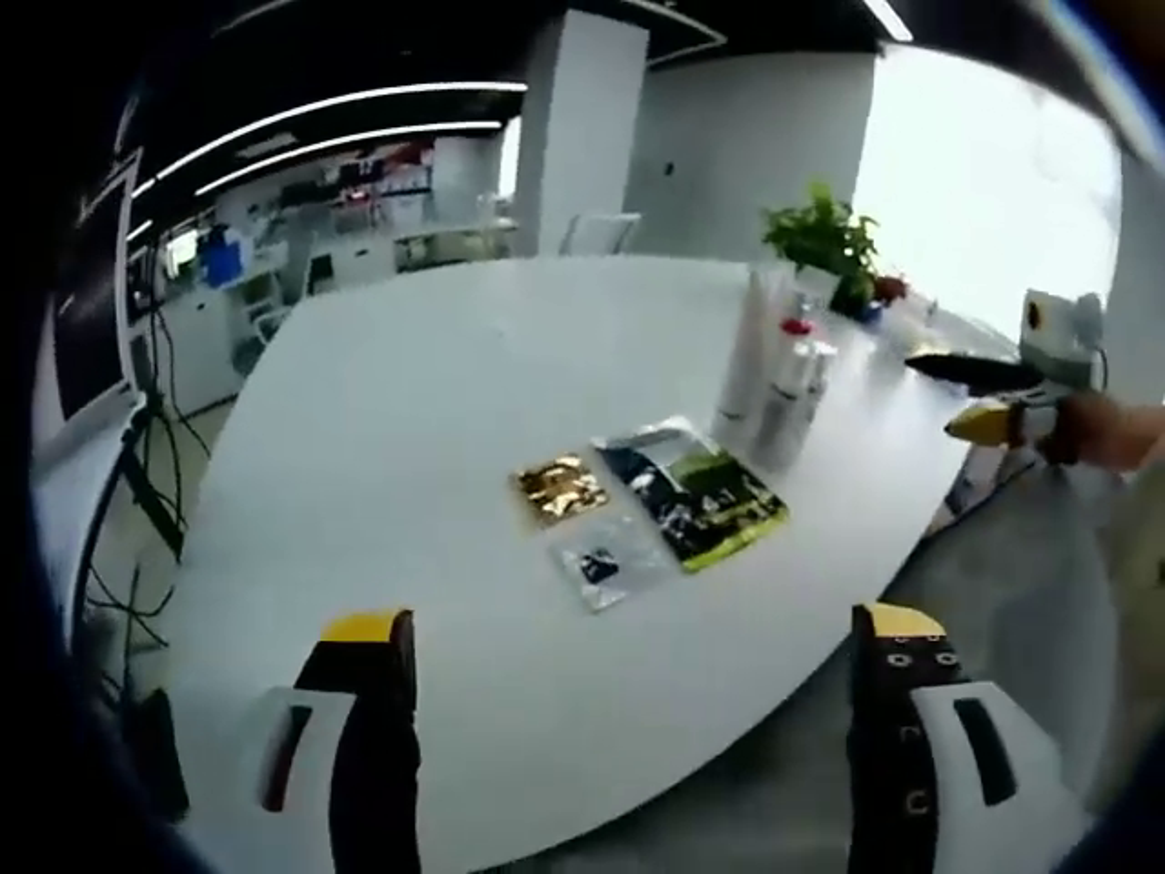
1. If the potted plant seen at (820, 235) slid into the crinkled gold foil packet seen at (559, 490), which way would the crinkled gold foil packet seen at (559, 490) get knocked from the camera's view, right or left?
left
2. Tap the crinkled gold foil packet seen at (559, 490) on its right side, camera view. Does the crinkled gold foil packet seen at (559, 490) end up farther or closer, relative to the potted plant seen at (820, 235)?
farther
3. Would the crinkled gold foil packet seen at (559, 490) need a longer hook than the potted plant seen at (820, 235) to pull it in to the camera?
no
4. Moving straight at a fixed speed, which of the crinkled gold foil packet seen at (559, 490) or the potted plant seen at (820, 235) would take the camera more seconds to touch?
the potted plant
